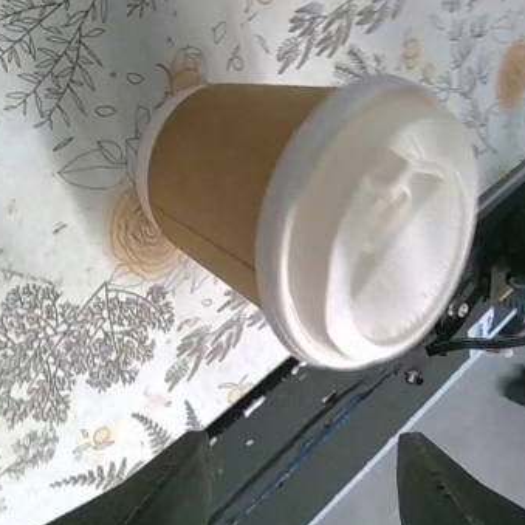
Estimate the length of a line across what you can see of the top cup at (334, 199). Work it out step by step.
Actual size ≈ 10.9 cm
Edge pixels: (212, 85), (447, 303)
Size in the image = √((447 − 212)² + (303 − 85)²) = 321 px
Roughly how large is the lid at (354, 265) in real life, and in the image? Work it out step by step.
Actual size ≈ 8.5 cm
Edge pixels: (326, 366), (407, 81)
Size in the image = √((407 − 326)² + (366 − 81)²) = 296 px
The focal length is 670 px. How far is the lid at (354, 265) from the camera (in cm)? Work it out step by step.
Distance from the camera = focal length × actual size / size in the image = 670 × 8.5 / 296 = 19.2 cm
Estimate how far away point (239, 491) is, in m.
0.36
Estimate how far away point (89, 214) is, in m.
0.24
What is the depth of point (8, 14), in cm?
19.2
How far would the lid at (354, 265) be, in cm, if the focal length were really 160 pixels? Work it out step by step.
Distance from the camera = focal length × actual size / size in the image = 160 × 8.5 / 296 = 4.6 cm
